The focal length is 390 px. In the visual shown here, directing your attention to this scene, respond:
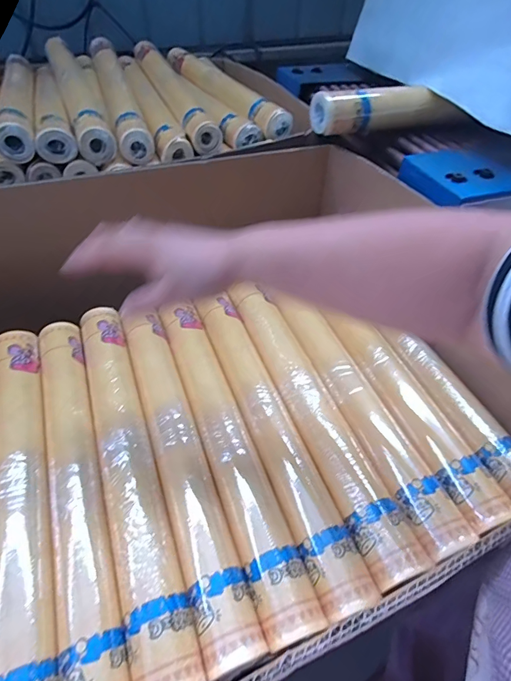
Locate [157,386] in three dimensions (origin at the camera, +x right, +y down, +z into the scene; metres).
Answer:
(-0.137, 0.066, 0.543)

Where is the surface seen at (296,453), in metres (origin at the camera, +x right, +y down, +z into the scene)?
(0.050, 0.140, 0.481)

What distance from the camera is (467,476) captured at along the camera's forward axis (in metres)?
0.45

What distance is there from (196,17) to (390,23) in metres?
1.22

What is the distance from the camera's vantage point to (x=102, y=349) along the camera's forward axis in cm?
57.7

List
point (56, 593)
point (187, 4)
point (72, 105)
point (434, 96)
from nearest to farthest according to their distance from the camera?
1. point (56, 593)
2. point (434, 96)
3. point (72, 105)
4. point (187, 4)

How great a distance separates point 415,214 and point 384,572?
34.0 cm

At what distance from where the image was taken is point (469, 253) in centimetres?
29.7

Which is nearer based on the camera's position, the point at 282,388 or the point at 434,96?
the point at 282,388

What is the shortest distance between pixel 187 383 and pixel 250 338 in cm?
12.8

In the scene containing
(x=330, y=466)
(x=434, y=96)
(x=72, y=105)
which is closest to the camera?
(x=330, y=466)

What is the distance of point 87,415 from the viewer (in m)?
0.51

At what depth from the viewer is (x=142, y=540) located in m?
0.39

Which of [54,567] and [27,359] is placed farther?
[27,359]

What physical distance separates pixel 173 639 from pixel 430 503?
29.0cm

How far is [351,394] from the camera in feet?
1.76

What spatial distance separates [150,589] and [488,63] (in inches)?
32.42

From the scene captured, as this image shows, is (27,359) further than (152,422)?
Yes

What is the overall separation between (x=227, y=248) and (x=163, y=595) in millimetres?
326

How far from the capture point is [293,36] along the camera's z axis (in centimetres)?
178.9

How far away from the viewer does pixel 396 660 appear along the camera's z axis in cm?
58.2

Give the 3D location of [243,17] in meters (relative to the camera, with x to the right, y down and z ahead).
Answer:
(-0.053, -1.420, 1.707)

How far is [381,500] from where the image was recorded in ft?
1.43
